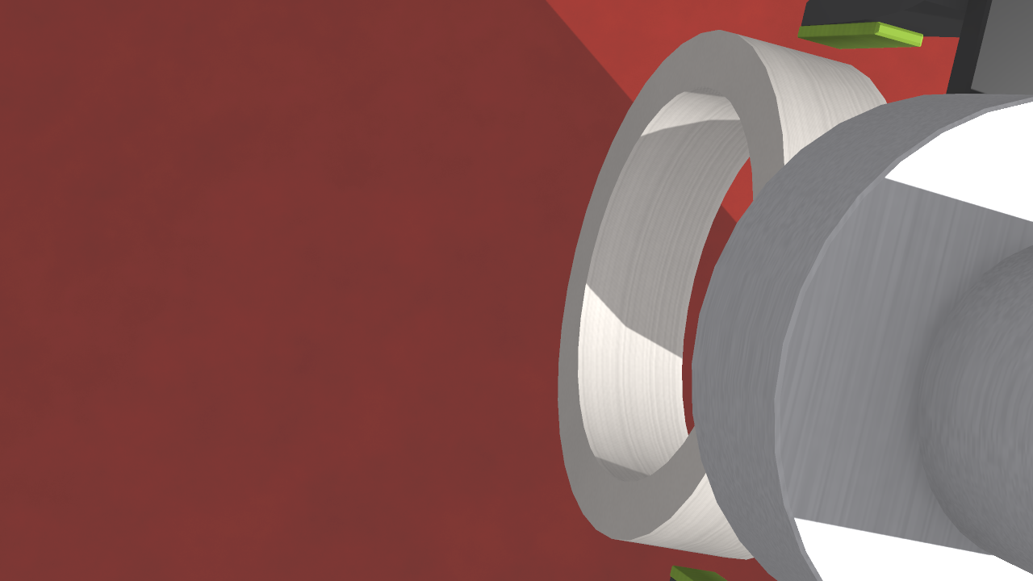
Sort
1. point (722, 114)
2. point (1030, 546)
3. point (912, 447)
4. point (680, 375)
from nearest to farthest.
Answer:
point (1030, 546) → point (912, 447) → point (722, 114) → point (680, 375)

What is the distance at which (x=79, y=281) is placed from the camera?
4.007ft

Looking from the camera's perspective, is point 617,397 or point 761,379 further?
point 617,397

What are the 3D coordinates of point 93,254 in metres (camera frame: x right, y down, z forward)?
(-0.305, -0.026, 1.225)

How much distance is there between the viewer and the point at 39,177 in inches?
48.64

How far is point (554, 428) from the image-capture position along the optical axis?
120.3 cm

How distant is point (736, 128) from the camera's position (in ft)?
1.12

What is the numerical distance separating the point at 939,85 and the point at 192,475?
0.61m

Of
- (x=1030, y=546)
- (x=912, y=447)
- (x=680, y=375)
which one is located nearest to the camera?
(x=1030, y=546)

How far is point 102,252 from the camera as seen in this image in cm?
122.5

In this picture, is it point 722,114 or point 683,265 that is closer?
point 722,114

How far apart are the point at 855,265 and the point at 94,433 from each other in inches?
41.44

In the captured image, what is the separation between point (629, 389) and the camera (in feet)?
1.16

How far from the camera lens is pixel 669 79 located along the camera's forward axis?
1.103ft

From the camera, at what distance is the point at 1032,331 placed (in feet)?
0.64

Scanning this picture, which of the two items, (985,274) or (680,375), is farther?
(680,375)

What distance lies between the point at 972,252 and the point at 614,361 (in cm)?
14.8

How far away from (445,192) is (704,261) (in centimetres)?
19.4

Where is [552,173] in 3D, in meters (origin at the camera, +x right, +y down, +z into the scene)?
(0.026, -0.086, 1.238)

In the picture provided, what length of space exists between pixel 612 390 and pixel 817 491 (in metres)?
0.14

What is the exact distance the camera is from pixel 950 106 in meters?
0.22

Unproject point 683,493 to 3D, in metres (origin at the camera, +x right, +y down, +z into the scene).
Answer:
(0.029, 0.035, 0.293)
